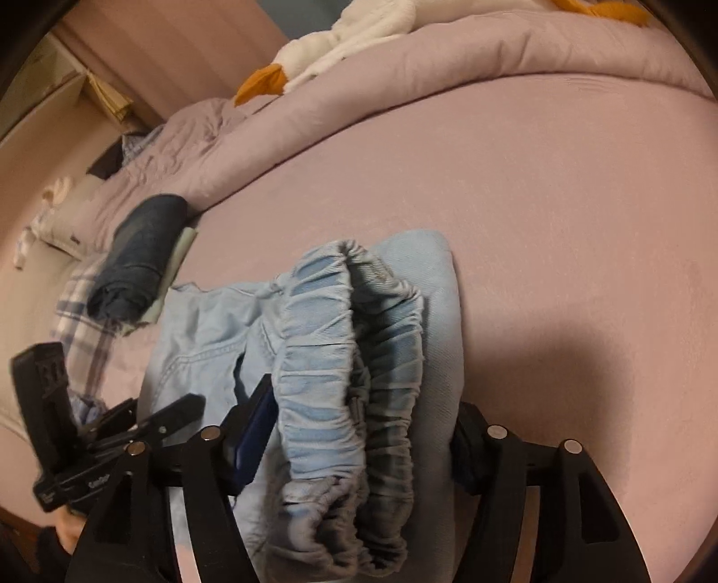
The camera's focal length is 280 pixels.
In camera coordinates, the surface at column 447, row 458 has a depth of 3.2 in.
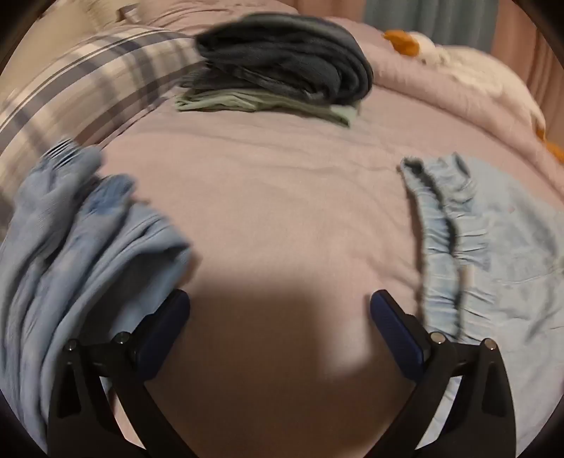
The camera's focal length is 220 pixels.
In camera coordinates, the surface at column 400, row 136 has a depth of 7.1 in.
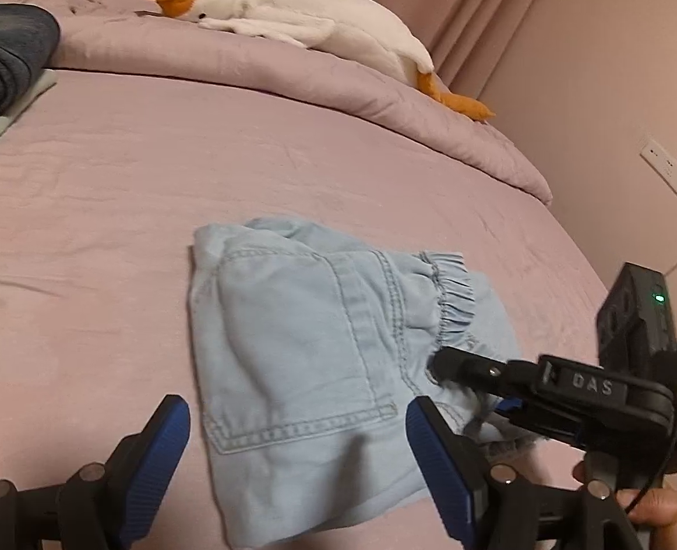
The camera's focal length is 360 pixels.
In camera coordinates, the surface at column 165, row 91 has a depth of 15.4 in.
